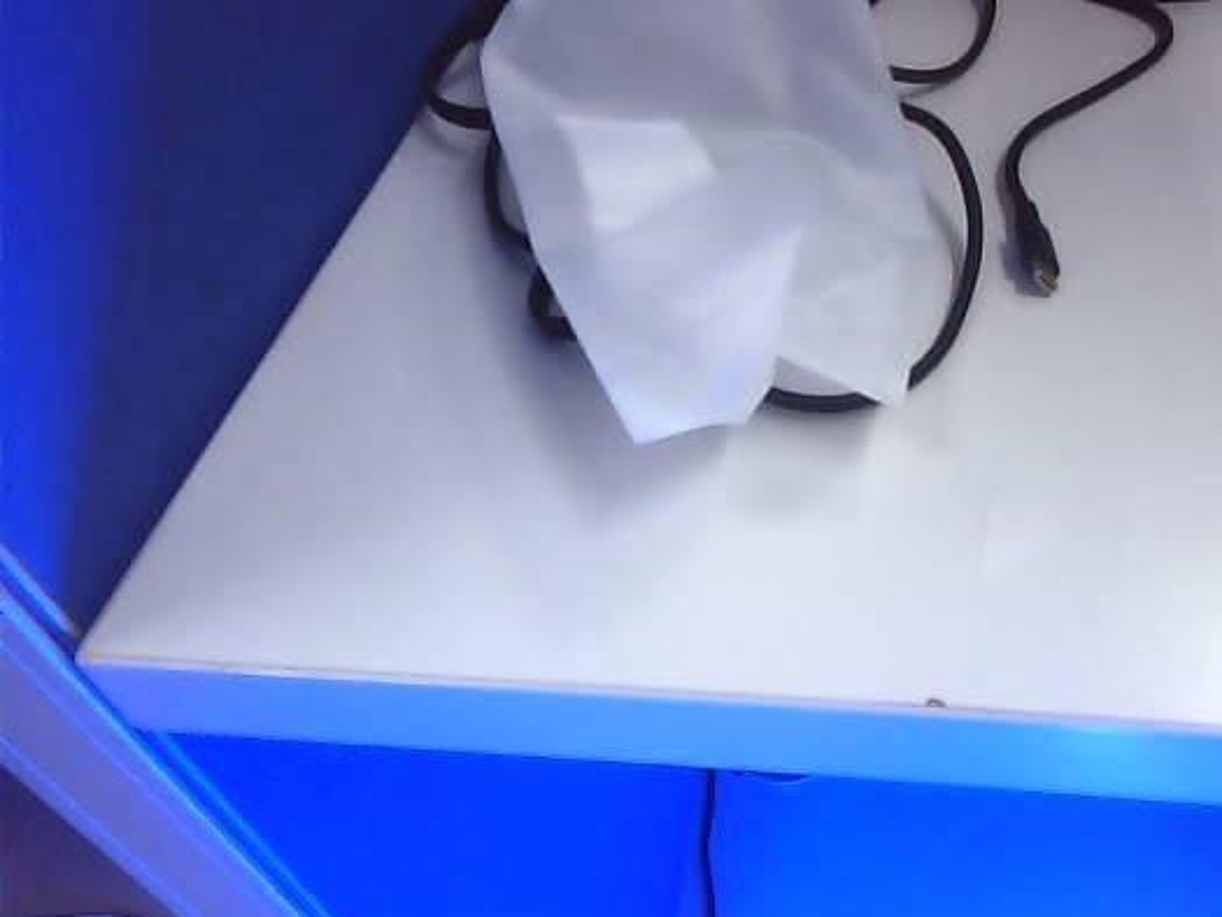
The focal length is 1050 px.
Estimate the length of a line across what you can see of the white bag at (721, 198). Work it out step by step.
Real size: about 10.1 cm
Edges: (525, 231), (915, 166)
Size in pixels = sqrt((915 - 525)^2 + (231 - 166)^2) = 395 px
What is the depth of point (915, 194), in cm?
27.0
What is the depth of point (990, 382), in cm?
25.1
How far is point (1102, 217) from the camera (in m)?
0.29
